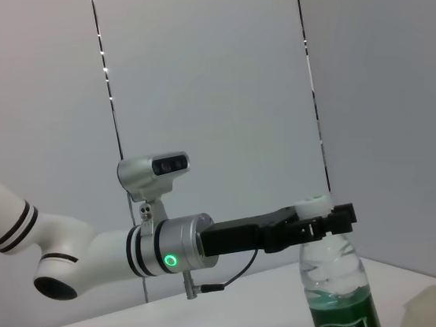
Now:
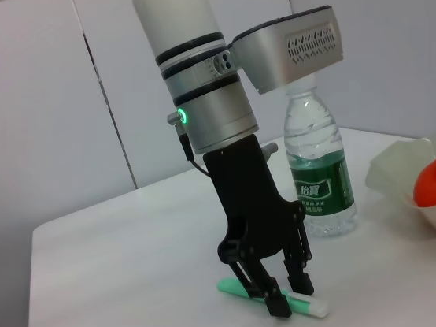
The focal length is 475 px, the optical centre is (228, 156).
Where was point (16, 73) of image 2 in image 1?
[48, 173]
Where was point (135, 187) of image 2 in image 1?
[146, 299]
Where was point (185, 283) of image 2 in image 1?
out of view
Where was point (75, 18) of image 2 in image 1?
[113, 126]
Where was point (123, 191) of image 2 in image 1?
[133, 304]
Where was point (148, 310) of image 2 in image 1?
out of view
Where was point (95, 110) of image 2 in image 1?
[118, 216]
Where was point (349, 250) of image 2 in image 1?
out of view
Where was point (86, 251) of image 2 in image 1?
out of view
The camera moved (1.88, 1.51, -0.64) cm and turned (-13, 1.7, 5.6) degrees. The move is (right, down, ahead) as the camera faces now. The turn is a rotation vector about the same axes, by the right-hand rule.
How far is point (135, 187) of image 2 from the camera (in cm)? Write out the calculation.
Same point in image 1: (146, 299)
Lens distortion: small
Without the rotation = (146, 299) rotated by (13, -1.7, -5.6) degrees = (144, 195)
Parallax in x = 144 - 135 = 9 px, too small to triangulate
Depth ~ 93.5 cm
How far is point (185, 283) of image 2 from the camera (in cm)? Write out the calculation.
Same point in image 1: out of view, so can't triangulate
Depth ~ 51.0 cm
